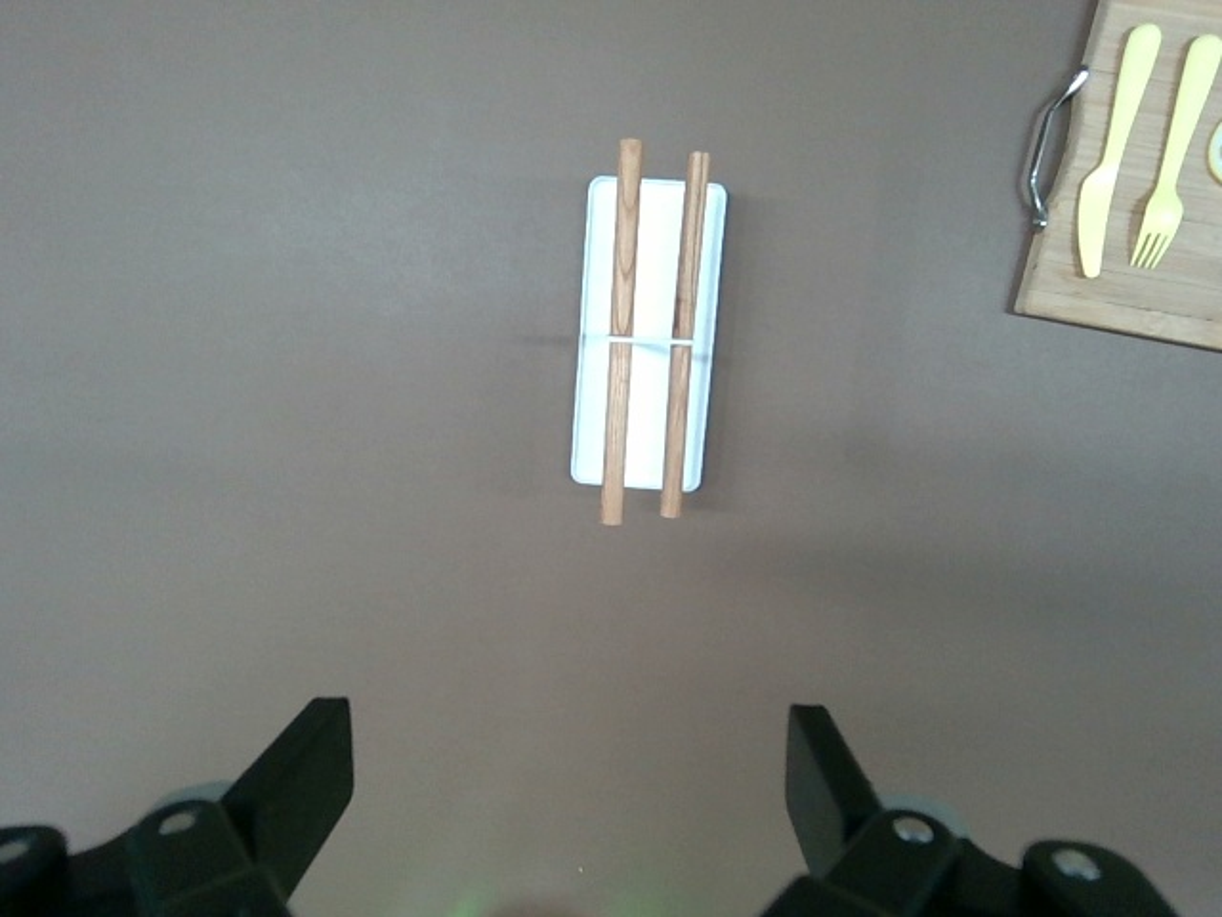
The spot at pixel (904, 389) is 0.0 in above the work surface.
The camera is 23.7 in above the work surface.
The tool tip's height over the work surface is 17.8 in.
